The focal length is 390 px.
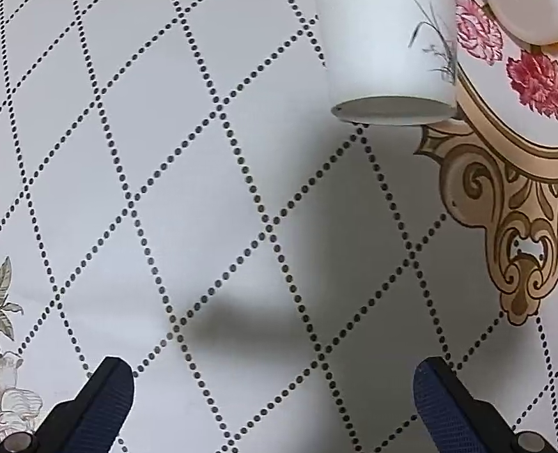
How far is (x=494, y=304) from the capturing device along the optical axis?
174 millimetres

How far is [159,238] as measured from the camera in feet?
0.590

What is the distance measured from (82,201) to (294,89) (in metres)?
0.120

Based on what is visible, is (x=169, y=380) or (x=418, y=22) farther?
(x=169, y=380)

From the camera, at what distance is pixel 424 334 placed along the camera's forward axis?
6.84 inches

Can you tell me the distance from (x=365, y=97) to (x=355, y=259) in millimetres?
75

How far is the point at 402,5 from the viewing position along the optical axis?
4.92 inches

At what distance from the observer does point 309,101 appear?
183 millimetres

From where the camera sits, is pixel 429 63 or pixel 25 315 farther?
pixel 25 315

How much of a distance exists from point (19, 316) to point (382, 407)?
198 mm

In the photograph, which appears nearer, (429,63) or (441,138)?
(429,63)

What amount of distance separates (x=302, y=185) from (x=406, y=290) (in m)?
0.069

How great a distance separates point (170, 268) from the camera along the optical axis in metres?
0.179

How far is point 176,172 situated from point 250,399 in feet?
0.373

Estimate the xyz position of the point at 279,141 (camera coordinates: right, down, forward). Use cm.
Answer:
(0.0, -4.0, 18.2)

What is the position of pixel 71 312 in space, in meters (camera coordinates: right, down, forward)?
(-0.106, 0.043, 0.178)

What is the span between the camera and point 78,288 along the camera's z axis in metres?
0.179

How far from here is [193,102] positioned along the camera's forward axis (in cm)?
18.5

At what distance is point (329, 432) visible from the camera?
17.1 centimetres

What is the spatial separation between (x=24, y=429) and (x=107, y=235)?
132 millimetres

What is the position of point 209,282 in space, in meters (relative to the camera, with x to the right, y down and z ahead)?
(-0.032, 0.026, 0.178)
